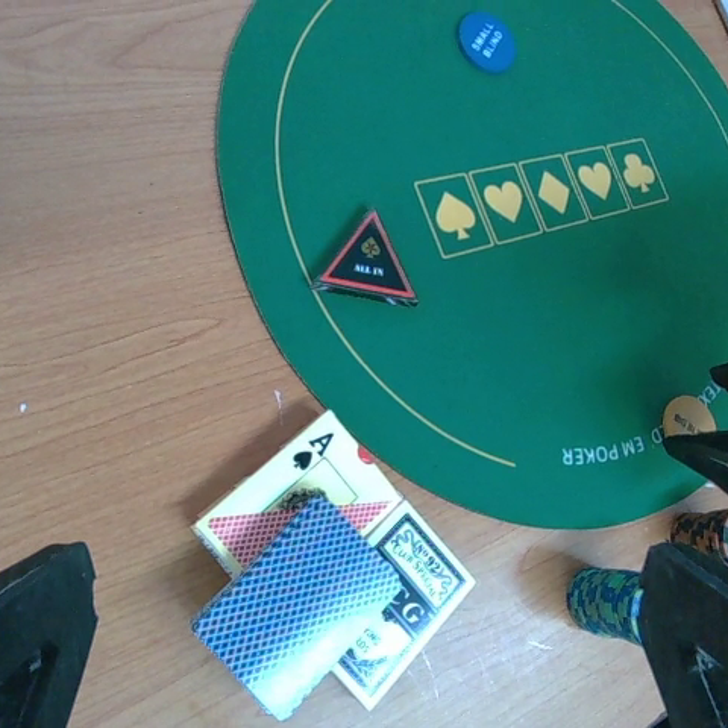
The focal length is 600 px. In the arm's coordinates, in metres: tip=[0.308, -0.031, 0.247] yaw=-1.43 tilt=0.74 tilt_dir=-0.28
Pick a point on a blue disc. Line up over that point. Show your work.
Blue disc: pixel (487, 44)
Going straight down, the gripper lands at: (214, 530)
Offset right in the image ~ 0.178 m
Offset up in the image ~ 0.345 m
Image right, in the arm's axes = (cos(yaw), sin(yaw)) = (cos(-1.43), sin(-1.43)) = (0.140, -0.990)
Image up, in the arm's axes = (-sin(yaw), cos(yaw)) = (0.990, 0.140)
Move = offset right * image right + offset up * image up = 0.178 * (0.140, -0.990) + 0.345 * (0.990, 0.140) = (0.366, -0.128) m
New position = tip + move = (0.308, -0.031) + (0.366, -0.128) = (0.674, -0.159) m
Length of the move = sqrt(0.366**2 + (-0.128)**2) = 0.388 m
Lined up before the move (within 0.02 m)? 0.388 >= 0.02, so no
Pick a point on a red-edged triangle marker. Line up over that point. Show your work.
Red-edged triangle marker: pixel (366, 269)
Going straight down, the gripper lands at: (214, 530)
Offset right in the image ~ 0.081 m
Offset up in the image ~ 0.151 m
Image right, in the arm's axes = (cos(yaw), sin(yaw)) = (cos(-1.43), sin(-1.43)) = (0.140, -0.990)
Image up, in the arm's axes = (-sin(yaw), cos(yaw)) = (0.990, 0.140)
Move = offset right * image right + offset up * image up = 0.081 * (0.140, -0.990) + 0.151 * (0.990, 0.140) = (0.161, -0.059) m
New position = tip + move = (0.308, -0.031) + (0.161, -0.059) = (0.469, -0.090) m
Length of the move = sqrt(0.161**2 + (-0.059)**2) = 0.171 m
Lined up before the move (within 0.02 m)? 0.171 >= 0.02, so no
